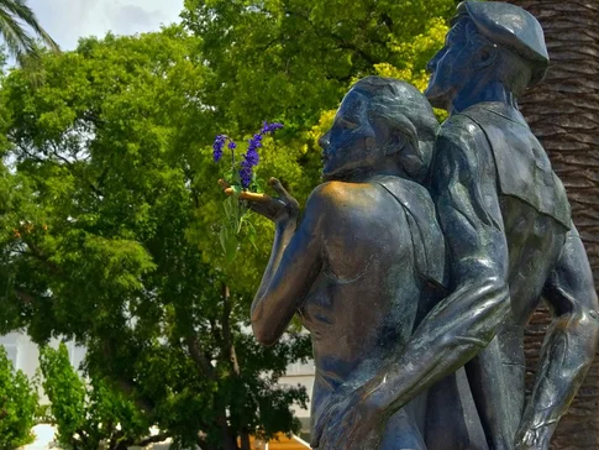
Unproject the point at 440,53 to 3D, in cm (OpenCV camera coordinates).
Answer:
(44, -54, 431)

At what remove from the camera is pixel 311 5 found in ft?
71.6

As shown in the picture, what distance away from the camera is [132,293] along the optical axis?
93.1 feet

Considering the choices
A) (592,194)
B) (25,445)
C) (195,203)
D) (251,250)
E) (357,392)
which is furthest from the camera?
(25,445)

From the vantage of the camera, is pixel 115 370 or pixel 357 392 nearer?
pixel 357 392

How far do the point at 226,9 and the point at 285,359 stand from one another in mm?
9276

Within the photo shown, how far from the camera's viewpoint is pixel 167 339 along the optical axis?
30783mm

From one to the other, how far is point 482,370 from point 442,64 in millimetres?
993

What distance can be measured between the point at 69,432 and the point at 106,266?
1269 centimetres

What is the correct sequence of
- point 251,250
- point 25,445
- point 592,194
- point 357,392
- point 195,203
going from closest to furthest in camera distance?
1. point 357,392
2. point 592,194
3. point 251,250
4. point 195,203
5. point 25,445

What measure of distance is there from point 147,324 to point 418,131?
25310mm

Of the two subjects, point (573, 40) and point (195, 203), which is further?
point (195, 203)

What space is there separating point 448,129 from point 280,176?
16.1 m

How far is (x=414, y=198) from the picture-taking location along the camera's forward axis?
154 inches

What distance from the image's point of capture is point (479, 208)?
389cm

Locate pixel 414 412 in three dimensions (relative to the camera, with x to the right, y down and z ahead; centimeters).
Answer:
(32, 52, 382)

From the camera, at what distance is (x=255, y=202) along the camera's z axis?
426cm

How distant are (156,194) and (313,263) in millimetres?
26064

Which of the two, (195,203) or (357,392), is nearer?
(357,392)

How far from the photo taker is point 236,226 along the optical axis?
174 inches

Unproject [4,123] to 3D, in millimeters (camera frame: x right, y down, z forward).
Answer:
(-6456, -2229, 30094)

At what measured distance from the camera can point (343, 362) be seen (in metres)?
3.84

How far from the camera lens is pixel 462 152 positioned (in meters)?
3.95
